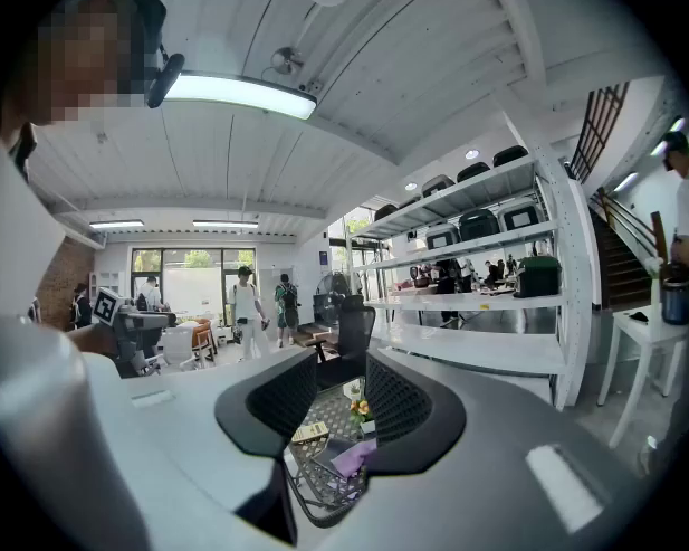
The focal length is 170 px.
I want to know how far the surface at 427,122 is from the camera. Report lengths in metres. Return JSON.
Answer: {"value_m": 1.350}
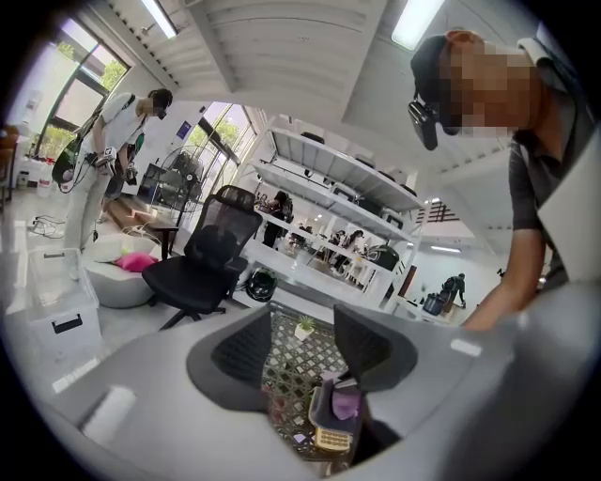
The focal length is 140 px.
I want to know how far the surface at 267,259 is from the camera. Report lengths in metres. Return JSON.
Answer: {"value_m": 1.346}
